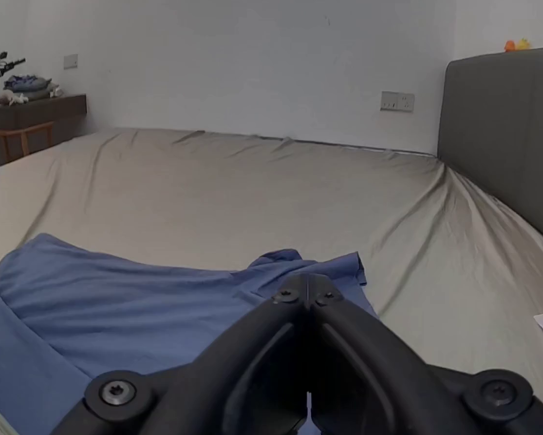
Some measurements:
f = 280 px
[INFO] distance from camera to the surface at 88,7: 125 centimeters.
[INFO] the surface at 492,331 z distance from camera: 31 centimeters.
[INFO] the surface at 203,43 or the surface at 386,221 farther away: The surface at 203,43.
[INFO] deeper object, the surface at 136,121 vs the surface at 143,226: The surface at 136,121.
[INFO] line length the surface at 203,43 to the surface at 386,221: 131 centimeters.
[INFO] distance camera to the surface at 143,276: 45 centimeters.
